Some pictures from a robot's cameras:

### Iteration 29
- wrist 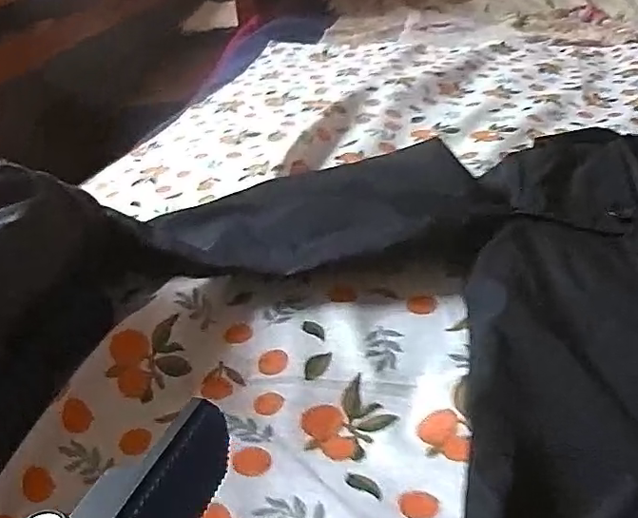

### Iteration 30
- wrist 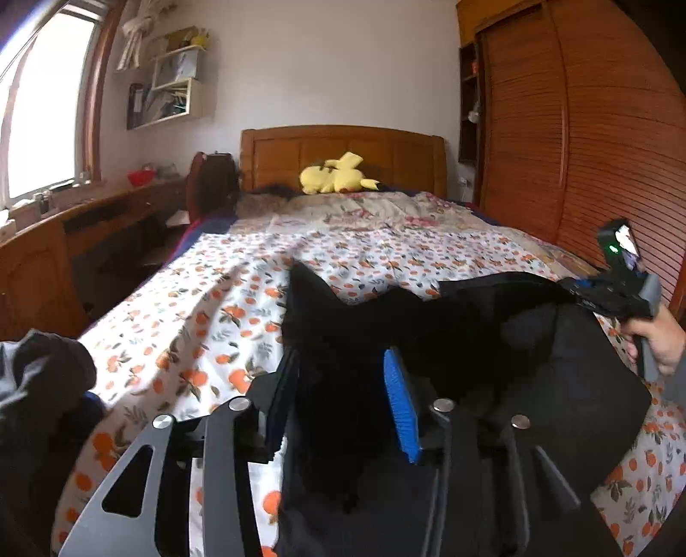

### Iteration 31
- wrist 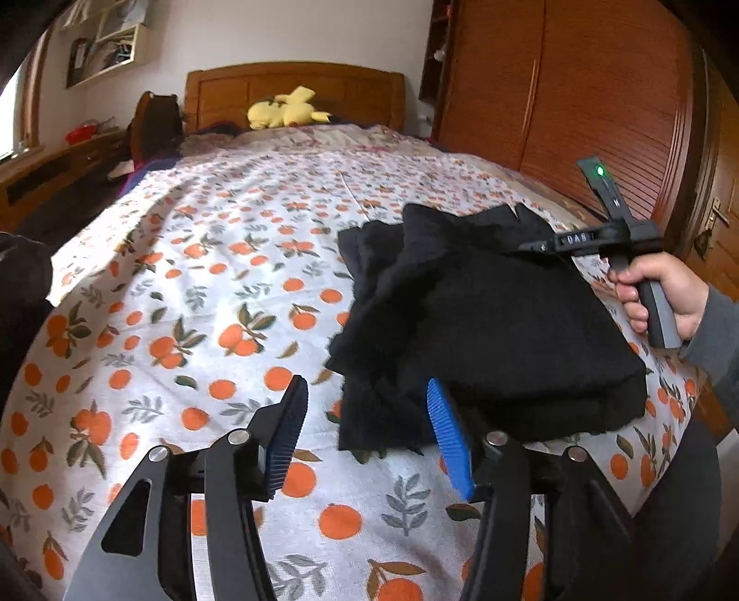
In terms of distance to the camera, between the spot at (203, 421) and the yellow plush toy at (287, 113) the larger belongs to the yellow plush toy at (287, 113).
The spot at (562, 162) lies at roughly 82.1 cm from the camera.
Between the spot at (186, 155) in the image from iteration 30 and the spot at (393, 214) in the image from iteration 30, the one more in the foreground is the spot at (393, 214) in the image from iteration 30.
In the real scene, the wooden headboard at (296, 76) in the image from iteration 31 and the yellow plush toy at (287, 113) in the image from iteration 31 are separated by 37.4 cm, point to point.
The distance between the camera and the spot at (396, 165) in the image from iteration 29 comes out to 48.9 cm.
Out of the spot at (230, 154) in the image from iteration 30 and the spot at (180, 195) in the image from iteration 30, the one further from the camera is the spot at (180, 195) in the image from iteration 30.
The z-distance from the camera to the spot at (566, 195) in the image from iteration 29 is 47.5 cm.
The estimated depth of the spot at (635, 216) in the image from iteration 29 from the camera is 44.1 cm.
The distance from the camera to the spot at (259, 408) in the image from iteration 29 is 34.6 cm.
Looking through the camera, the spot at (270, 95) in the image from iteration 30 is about 146.9 cm away.
